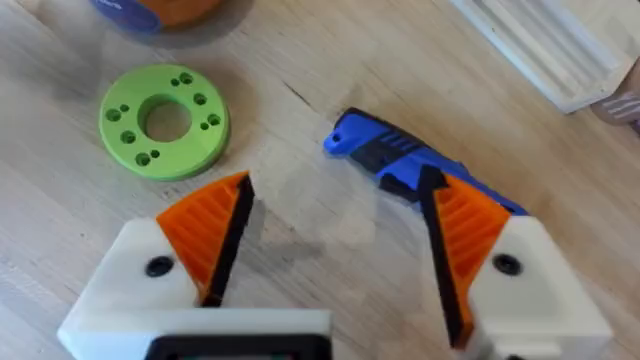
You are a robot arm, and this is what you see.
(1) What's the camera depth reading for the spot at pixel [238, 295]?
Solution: The depth of the spot at pixel [238, 295] is 274 mm.
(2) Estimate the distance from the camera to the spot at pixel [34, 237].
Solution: The range from the camera to the spot at pixel [34, 237] is 254 mm.
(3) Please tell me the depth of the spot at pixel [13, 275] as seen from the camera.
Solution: The distance between the lens and the spot at pixel [13, 275] is 246 mm.
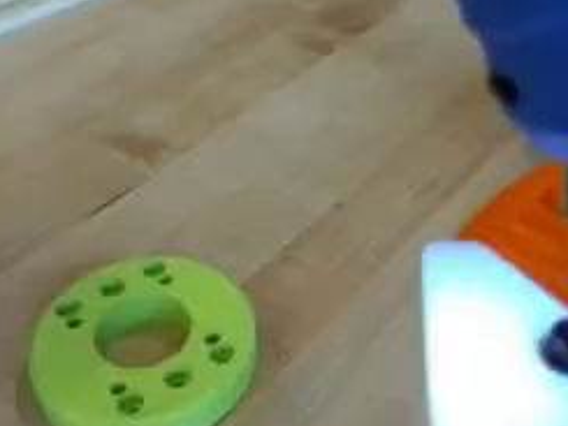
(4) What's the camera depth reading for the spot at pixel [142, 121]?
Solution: The depth of the spot at pixel [142, 121] is 500 mm.
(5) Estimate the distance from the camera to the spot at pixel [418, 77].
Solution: The range from the camera to the spot at pixel [418, 77] is 529 mm.
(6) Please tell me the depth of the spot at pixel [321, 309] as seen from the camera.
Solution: The distance between the lens and the spot at pixel [321, 309] is 384 mm.
